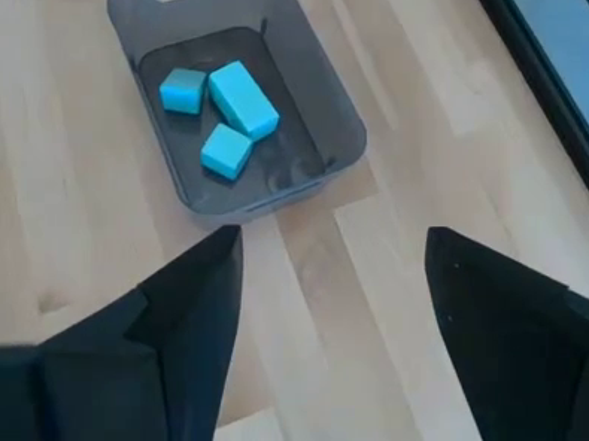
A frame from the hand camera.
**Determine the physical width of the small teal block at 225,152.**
Roughly 0.035m.

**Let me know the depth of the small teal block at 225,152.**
Roughly 0.380m.

